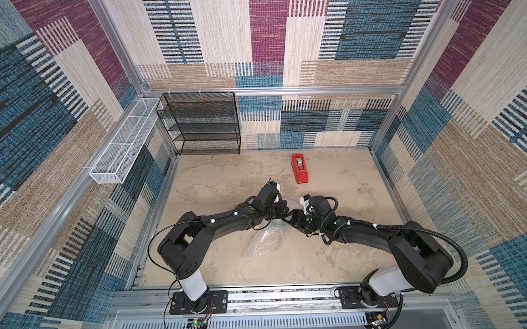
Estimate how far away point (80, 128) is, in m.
0.641
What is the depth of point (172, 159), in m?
1.264
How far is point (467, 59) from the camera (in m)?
0.671
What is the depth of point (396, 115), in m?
1.051
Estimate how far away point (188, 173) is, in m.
1.133
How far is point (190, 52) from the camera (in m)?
0.830
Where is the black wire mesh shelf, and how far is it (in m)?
(200, 123), 1.121 m
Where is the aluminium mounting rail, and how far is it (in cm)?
(319, 302), 75.1 cm
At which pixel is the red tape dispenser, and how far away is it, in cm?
(297, 161), 108.0 cm
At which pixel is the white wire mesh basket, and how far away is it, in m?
(115, 163), 0.722 m
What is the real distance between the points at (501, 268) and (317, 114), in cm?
86.0
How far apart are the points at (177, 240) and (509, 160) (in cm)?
88.7
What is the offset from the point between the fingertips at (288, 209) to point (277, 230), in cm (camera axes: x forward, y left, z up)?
-4.3, 4.7, -7.6
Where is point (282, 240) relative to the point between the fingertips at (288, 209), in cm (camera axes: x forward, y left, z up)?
-3.3, 3.0, -12.0
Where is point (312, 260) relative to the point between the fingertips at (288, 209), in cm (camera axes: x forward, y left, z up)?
-4.9, -9.3, -19.4
